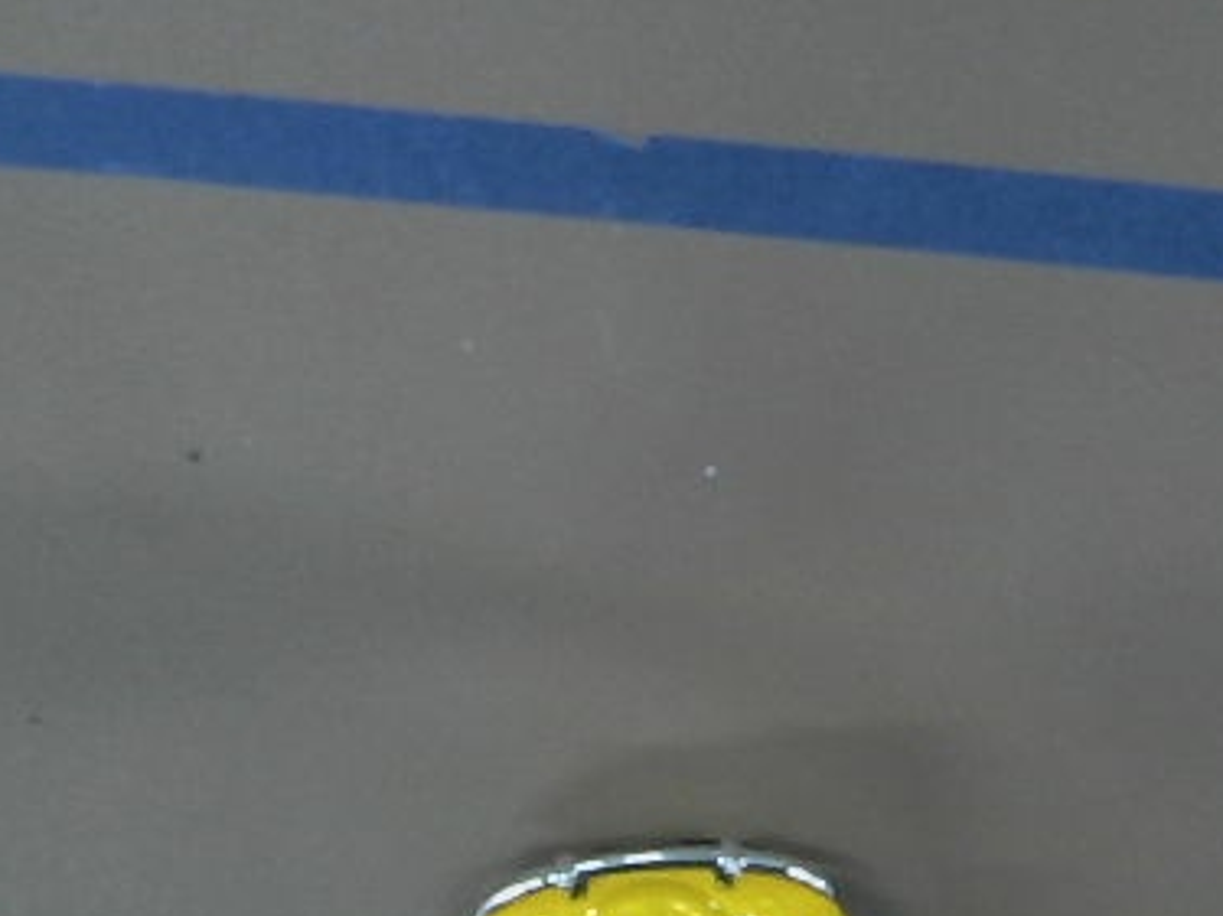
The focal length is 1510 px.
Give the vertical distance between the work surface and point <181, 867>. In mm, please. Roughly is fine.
0 mm.
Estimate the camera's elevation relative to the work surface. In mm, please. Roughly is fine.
170 mm.
